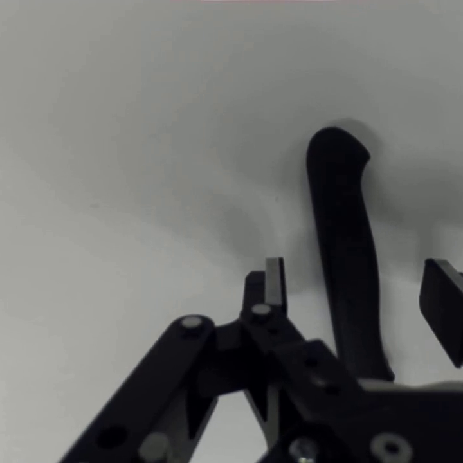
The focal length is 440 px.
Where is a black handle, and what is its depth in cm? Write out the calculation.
Location: (335, 155)
Edges: (321, 258), (375, 252)
Span in the image = sqrt((375 - 321)**2 + (258 - 252)**2) = 54 px
True span ~ 2.1 cm
Depth = focal length * true span / span in the image = 440 * 2.1 / 54 = 17.1 cm
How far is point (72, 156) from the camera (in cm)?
16.7
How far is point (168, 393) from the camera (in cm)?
9.2
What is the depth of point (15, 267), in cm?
16.8
